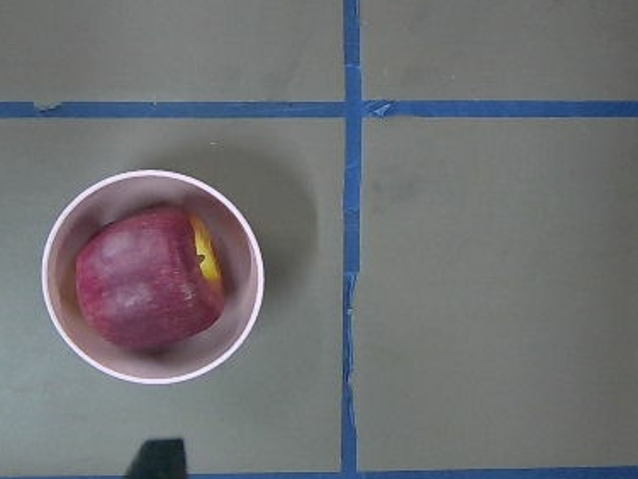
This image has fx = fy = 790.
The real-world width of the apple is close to 7.5 cm.
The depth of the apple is 42.6 cm.
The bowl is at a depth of 46.1 cm.
